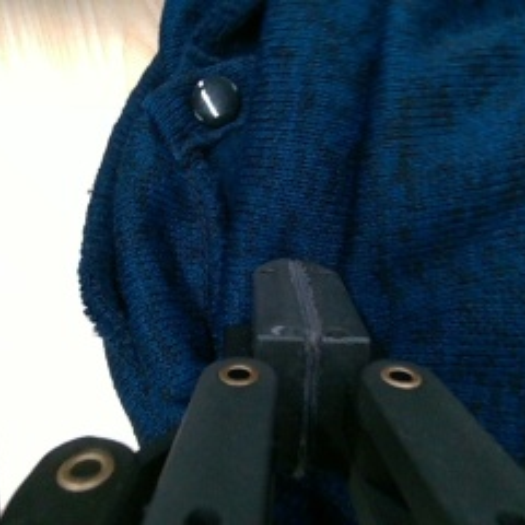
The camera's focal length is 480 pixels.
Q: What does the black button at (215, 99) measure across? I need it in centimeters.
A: 1.4cm.
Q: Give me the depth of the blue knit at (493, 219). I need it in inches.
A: 4.9in.
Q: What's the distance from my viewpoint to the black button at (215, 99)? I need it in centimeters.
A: 14.0cm.
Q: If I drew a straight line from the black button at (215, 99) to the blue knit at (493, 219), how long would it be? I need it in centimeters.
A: 8.4cm.
